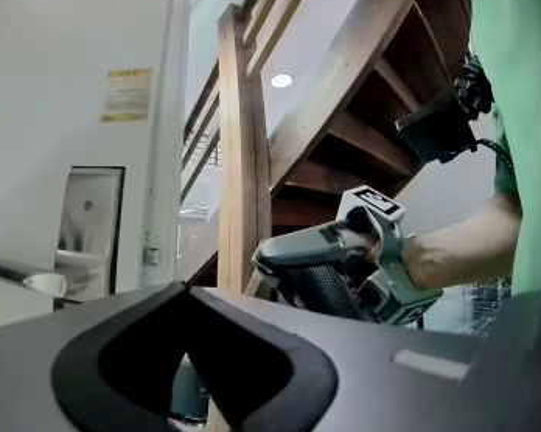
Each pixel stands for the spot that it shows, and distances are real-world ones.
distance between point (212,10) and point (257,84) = 0.668 m
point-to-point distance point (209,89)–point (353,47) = 0.875 m
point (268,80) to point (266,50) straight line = 0.176 m
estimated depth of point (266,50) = 0.911 m
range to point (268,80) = 1.079 m
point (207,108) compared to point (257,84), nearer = point (257,84)
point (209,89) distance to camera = 1.246 m
